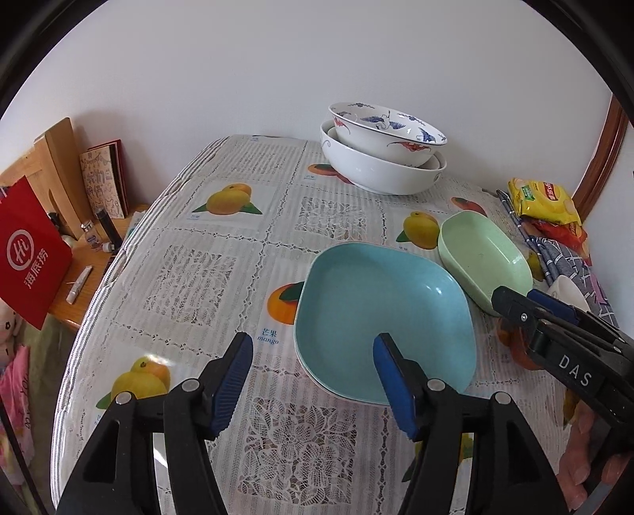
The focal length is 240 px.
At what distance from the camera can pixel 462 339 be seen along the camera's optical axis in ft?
0.55

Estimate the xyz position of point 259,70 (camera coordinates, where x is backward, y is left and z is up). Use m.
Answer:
(-0.318, 0.098, 0.373)

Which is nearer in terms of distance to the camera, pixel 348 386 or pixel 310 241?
pixel 348 386

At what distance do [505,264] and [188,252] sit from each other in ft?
1.32

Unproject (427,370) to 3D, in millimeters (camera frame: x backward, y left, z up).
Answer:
(-171, -93, -76)

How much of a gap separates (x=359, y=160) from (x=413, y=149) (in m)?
0.07

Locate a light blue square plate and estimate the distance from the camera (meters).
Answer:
[380, 313], 0.202 meters

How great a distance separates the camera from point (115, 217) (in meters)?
0.49

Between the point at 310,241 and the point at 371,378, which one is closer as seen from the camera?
the point at 371,378

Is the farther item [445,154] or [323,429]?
[445,154]

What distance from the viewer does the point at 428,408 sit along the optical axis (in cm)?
6.4

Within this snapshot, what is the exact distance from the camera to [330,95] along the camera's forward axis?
35.3 cm

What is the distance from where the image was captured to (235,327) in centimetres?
18.8

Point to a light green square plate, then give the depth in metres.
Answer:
(484, 254), 0.278 metres

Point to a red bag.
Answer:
[32, 254]

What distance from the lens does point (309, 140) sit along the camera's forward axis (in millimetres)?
423

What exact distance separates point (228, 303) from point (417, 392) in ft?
0.56

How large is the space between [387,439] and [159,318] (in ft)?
0.69

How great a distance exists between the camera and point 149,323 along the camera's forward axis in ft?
0.58

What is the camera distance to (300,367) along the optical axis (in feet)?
0.58
